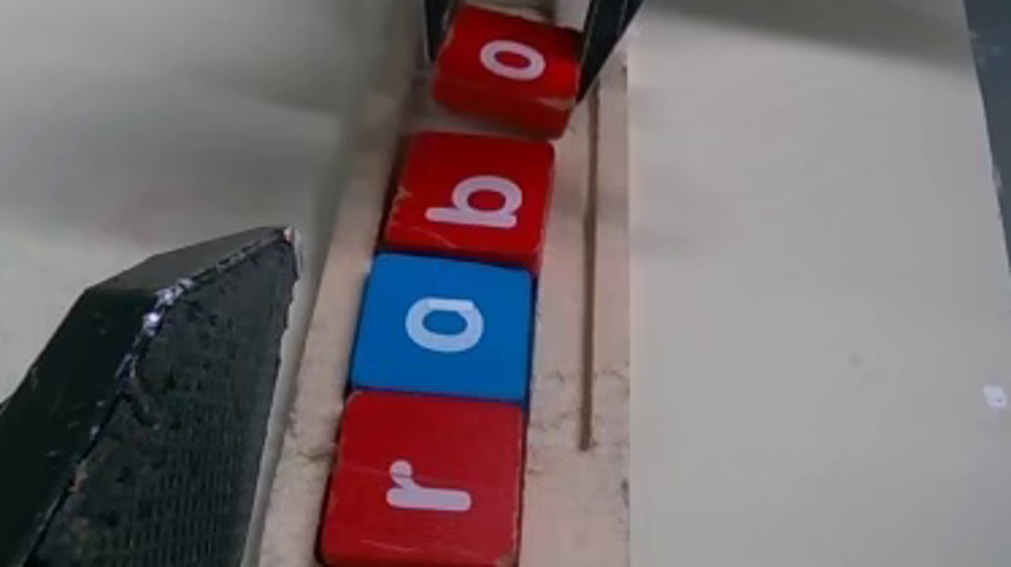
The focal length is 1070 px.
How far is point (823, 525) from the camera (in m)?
0.194
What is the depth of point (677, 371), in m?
0.212
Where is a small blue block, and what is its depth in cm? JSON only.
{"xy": [447, 328], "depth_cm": 19.7}
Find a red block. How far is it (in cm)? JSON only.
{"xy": [423, 503], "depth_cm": 17.3}
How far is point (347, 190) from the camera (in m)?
0.224
